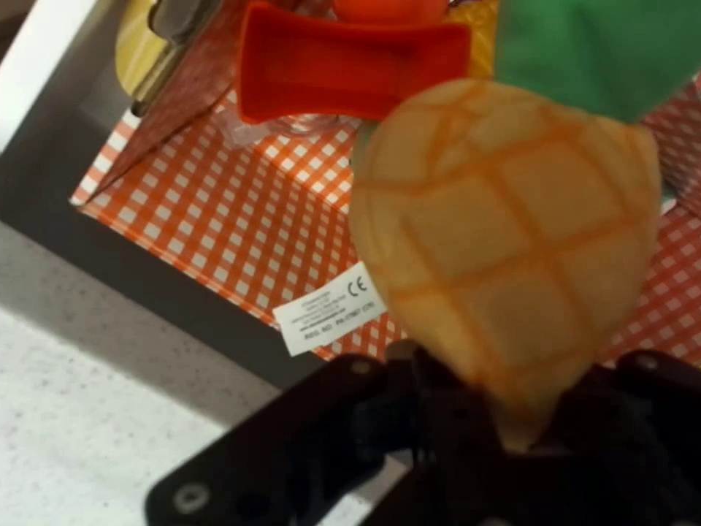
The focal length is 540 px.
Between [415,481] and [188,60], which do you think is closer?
[415,481]

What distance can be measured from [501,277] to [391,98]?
112mm

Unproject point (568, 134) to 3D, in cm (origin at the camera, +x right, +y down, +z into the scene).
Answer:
(4.5, -2.6, 10.9)

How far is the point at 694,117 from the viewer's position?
0.192 meters

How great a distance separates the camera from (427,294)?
0.370 ft

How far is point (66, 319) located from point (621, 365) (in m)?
0.149

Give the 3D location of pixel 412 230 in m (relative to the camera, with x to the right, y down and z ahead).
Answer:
(0.013, -0.007, 0.113)

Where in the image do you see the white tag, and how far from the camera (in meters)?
(327, 310), 0.171 meters

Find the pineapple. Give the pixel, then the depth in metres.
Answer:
(513, 218), 0.107 metres

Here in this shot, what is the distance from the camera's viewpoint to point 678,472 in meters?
0.082

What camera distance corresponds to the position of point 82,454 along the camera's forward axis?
17.5 centimetres

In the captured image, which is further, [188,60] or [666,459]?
[188,60]

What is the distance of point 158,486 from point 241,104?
122 millimetres

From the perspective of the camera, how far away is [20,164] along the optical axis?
0.222m

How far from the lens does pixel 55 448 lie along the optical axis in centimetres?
17.3

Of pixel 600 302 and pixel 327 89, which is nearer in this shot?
pixel 600 302

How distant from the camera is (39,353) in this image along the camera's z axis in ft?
0.493

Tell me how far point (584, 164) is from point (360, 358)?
64 mm

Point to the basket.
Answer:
(200, 218)

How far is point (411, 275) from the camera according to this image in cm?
11.4
